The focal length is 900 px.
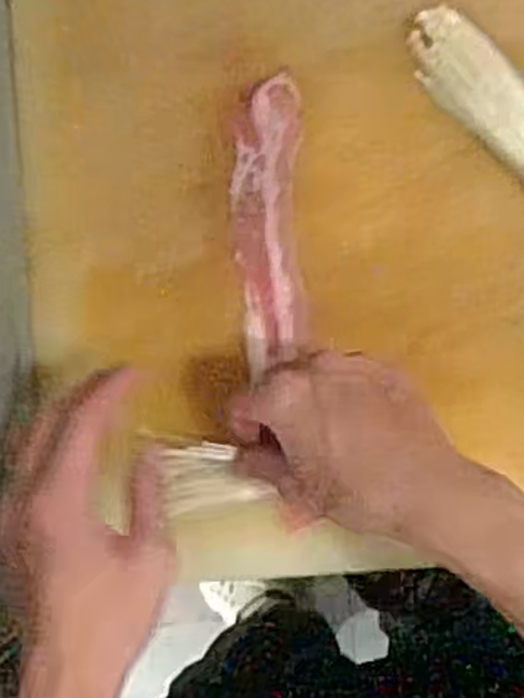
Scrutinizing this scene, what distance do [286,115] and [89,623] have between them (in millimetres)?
322

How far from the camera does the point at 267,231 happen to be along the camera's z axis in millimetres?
557

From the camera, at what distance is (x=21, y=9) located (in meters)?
0.571

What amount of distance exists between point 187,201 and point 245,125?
0.059 metres

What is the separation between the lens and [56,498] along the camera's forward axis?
41.5 cm

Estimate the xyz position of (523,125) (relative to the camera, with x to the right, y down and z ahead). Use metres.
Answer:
(0.156, -0.133, 0.539)

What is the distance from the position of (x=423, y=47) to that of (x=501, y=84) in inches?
2.07

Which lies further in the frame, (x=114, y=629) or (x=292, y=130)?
(x=292, y=130)

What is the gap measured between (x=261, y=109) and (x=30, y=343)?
7.96 inches

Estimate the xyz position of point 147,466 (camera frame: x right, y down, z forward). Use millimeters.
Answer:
(-57, 58, 446)

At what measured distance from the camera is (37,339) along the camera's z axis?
1.804ft

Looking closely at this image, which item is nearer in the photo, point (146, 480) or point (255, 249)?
point (146, 480)

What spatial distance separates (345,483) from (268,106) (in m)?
0.261

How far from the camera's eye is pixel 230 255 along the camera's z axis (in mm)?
560

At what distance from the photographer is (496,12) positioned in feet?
1.899

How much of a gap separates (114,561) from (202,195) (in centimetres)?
24.4

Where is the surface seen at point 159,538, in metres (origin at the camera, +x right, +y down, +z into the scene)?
(-0.050, 0.093, 0.439)

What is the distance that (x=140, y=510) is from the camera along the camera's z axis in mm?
438

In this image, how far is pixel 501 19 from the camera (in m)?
0.579

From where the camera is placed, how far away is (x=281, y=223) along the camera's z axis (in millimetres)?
557

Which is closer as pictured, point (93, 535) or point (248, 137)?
point (93, 535)
